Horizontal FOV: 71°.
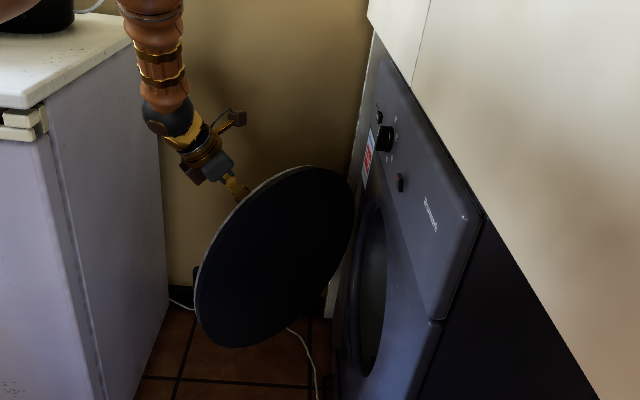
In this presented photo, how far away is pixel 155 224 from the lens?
108.3cm

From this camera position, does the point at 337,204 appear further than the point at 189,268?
No

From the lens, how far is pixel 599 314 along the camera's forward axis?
0.593 ft

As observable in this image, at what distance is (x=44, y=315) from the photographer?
687 mm

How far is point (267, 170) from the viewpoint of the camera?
3.692 ft

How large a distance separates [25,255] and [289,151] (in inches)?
24.18

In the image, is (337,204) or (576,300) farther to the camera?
(337,204)

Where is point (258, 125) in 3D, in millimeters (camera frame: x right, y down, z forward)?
(-147, -178, 1062)

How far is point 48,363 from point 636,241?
2.803 ft

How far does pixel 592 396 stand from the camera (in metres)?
0.567

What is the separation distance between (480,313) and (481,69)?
0.280 m

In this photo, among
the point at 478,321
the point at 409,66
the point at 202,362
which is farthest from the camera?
the point at 202,362

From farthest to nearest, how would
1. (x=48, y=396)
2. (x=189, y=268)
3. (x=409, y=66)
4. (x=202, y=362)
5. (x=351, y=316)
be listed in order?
(x=189, y=268)
(x=202, y=362)
(x=351, y=316)
(x=48, y=396)
(x=409, y=66)

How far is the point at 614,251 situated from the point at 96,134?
28.40 inches

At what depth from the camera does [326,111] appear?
1.046 m

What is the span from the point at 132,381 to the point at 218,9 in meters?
0.847

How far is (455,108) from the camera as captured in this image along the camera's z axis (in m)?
0.365

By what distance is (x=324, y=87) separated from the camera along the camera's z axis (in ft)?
3.334

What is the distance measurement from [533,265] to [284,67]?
0.850m

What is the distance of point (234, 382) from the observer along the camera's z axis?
45.10 inches

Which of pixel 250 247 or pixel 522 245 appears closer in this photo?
pixel 522 245

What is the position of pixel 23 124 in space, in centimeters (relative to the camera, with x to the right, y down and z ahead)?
(-34.9, -8.9, 52.4)

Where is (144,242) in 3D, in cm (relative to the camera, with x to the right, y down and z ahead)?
(-39.8, 9.6, 101.0)
